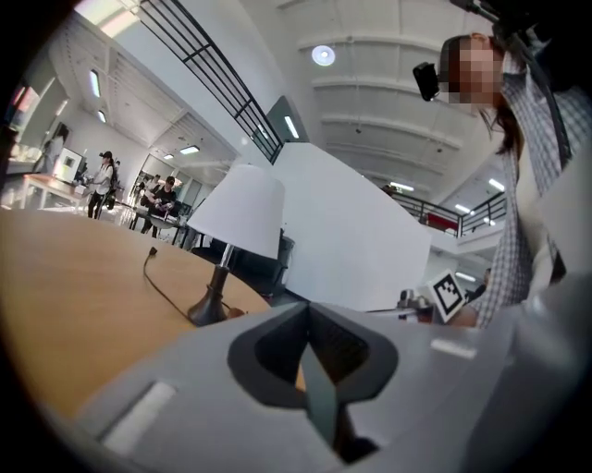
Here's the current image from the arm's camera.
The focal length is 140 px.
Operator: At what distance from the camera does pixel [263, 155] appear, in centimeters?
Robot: Estimated at 314.2 cm.
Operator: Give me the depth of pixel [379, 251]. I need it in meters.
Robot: Pixel [379, 251] sits about 2.122 m away.
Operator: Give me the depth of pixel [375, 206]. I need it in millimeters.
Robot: About 2296 mm.
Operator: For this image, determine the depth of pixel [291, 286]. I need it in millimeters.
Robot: That's 2468 mm.
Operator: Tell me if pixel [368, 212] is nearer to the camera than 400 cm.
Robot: Yes
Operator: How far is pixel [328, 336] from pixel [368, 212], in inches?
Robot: I'd say 101.0 in.
